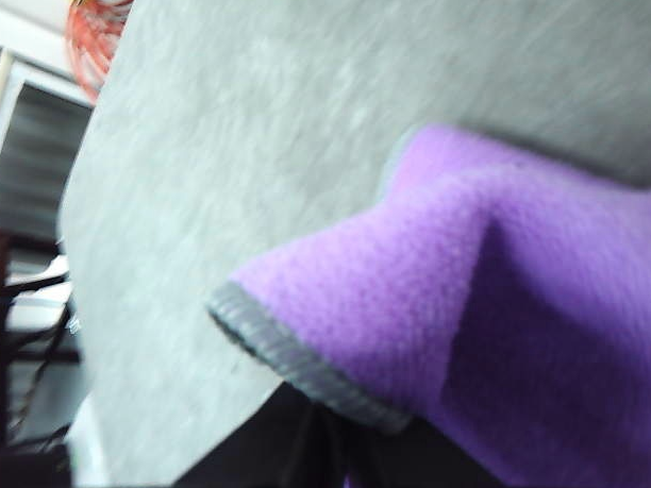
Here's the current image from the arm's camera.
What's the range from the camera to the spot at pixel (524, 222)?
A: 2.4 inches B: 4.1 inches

B

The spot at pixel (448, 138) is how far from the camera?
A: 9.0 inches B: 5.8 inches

B

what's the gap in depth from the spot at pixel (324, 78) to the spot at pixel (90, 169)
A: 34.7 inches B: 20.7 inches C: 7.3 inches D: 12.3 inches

D

